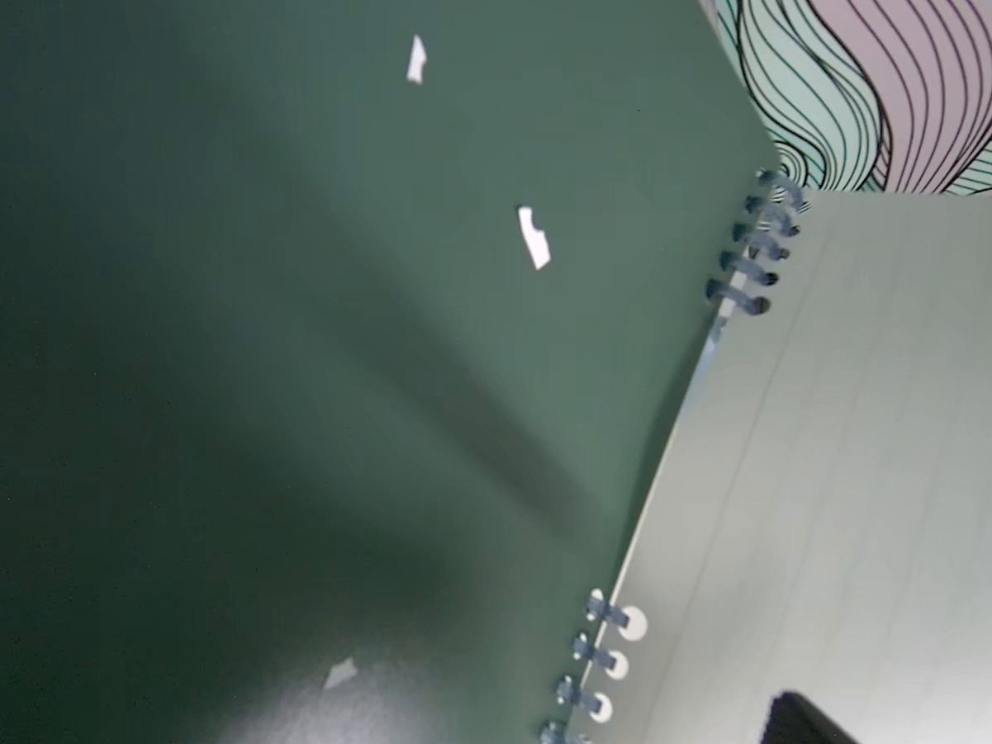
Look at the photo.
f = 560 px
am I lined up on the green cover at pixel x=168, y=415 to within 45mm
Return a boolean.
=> False
